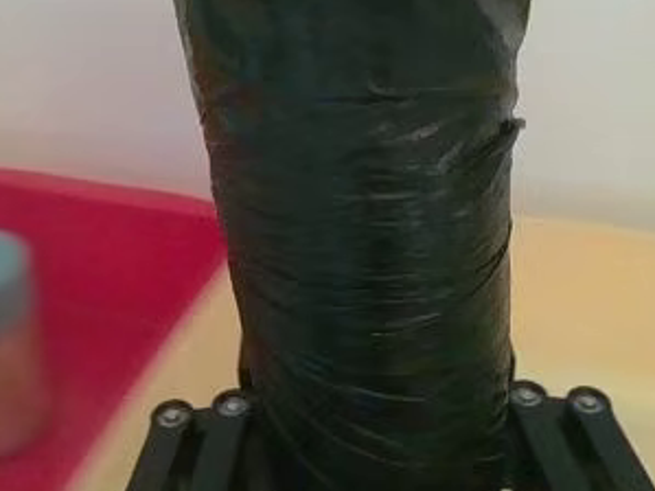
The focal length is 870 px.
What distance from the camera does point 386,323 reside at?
0.117m

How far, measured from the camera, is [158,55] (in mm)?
451

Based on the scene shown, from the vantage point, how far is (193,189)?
490 mm

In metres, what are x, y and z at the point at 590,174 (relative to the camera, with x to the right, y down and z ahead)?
(0.124, -0.034, 0.407)

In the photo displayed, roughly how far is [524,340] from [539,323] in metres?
0.012

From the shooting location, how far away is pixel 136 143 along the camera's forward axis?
0.486 metres

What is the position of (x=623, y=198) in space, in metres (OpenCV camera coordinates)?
(0.140, -0.023, 0.408)

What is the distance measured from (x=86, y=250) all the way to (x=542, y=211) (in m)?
0.227

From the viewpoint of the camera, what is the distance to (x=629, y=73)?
376mm

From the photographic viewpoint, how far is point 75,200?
0.423m

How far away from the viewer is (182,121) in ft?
1.538

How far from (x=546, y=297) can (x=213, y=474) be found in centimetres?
27.9

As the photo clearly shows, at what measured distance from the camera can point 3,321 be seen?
1.097ft

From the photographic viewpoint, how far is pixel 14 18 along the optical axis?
0.469 metres

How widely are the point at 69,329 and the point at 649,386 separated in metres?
0.274

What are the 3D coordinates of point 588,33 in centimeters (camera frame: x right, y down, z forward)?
(11.5, -9.3, 37.2)
